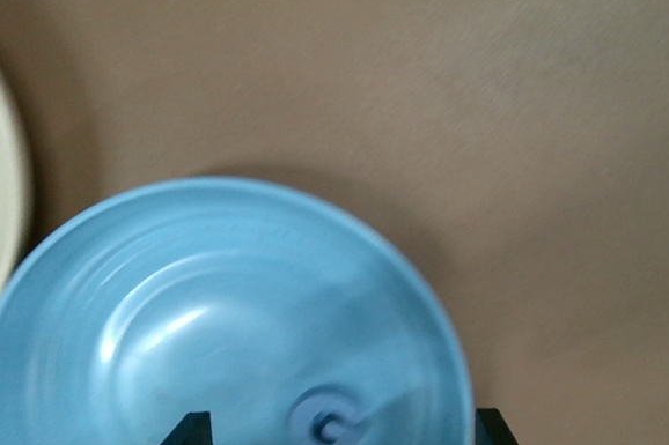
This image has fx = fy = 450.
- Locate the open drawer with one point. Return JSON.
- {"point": null}
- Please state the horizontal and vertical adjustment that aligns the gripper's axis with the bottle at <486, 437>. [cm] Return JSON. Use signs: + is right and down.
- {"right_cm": null, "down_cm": null}
